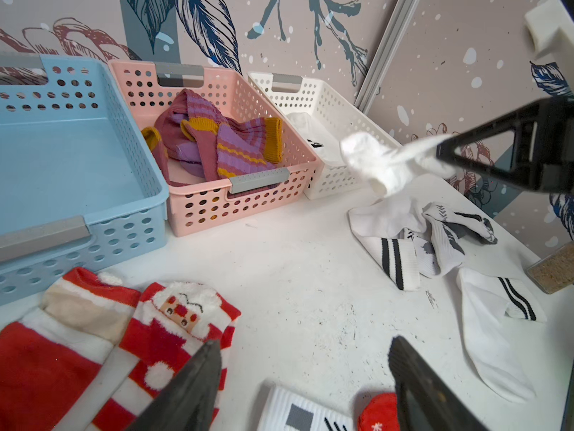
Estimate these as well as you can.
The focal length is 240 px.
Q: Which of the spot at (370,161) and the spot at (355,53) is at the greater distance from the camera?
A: the spot at (355,53)
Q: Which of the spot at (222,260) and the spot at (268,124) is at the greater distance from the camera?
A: the spot at (268,124)
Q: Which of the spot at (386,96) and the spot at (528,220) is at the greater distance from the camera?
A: the spot at (386,96)
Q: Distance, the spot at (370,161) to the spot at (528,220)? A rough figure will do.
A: 58 cm
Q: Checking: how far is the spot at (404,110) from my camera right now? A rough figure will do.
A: 72 cm
